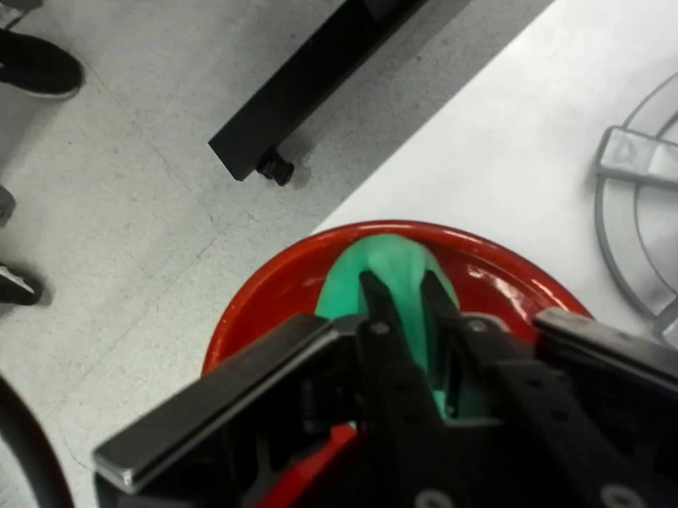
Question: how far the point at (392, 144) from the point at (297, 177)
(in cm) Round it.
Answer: ~15 cm

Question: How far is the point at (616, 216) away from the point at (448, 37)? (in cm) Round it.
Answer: ~54 cm

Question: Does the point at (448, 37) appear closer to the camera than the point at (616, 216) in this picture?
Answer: No

